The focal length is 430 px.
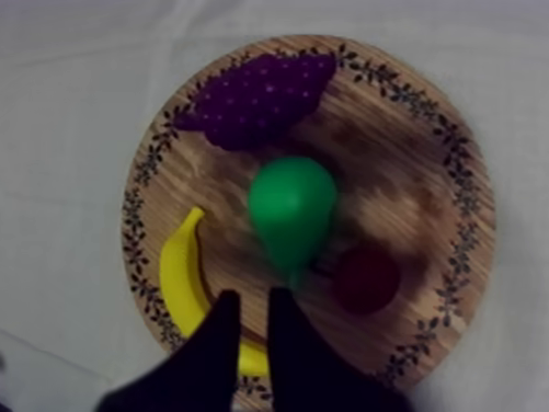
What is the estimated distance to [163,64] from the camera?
14.66 inches

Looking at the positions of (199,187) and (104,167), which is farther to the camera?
(104,167)

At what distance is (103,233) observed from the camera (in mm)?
380

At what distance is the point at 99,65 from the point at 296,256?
285 millimetres

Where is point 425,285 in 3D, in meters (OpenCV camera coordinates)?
(0.110, 0.058, 0.293)

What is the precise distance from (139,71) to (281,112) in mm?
166

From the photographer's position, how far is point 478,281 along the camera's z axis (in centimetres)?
27.9

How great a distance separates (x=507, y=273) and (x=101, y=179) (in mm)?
364

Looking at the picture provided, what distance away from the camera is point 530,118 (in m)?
0.28

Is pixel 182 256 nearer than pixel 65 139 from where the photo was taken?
Yes

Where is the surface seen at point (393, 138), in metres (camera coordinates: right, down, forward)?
(0.089, -0.050, 0.308)

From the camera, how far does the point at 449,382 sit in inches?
11.31

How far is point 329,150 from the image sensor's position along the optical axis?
0.33 metres

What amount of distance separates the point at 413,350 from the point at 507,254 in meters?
0.10

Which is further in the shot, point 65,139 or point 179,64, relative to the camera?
point 65,139

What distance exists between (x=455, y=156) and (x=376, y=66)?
91 mm

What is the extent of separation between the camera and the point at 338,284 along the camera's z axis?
0.29 metres

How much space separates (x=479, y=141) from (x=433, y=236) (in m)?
0.08

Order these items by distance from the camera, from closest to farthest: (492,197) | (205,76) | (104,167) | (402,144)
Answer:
(492,197)
(402,144)
(205,76)
(104,167)

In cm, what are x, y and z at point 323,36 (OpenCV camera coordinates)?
(4.0, -13.6, 32.2)

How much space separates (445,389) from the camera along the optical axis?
0.29 meters

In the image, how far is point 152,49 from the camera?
376mm

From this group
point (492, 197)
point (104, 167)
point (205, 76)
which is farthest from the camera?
point (104, 167)
